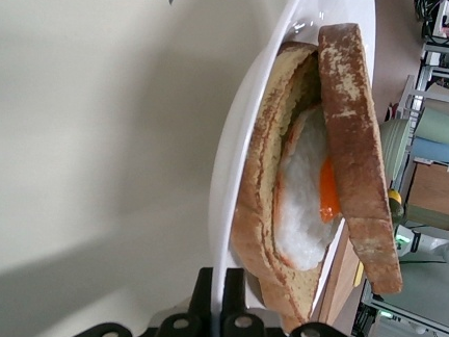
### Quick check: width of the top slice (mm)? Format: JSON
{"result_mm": 20}

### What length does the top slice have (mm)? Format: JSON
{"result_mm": 125}

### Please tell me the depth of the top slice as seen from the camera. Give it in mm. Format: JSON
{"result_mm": 157}

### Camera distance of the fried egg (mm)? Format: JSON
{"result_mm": 179}

